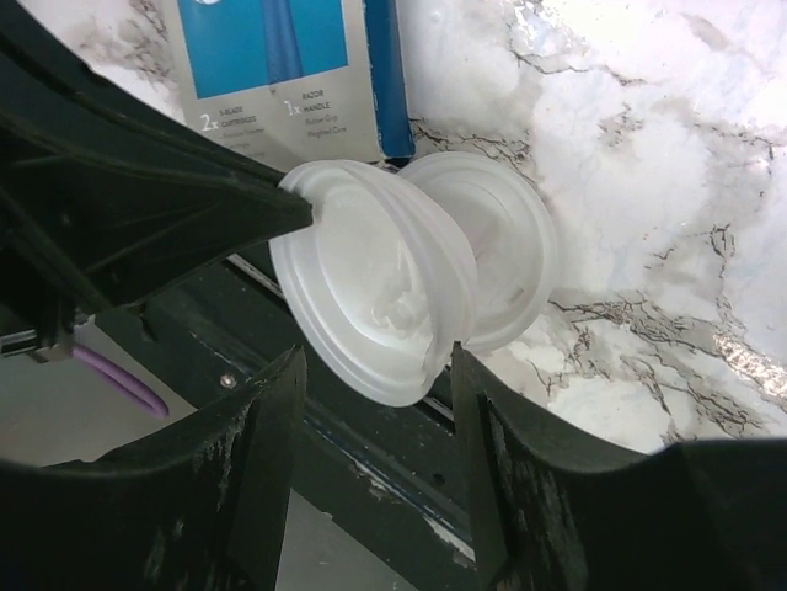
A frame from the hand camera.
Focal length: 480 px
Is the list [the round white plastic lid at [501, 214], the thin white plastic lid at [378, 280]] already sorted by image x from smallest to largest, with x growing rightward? no
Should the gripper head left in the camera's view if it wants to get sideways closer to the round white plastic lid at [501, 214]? no
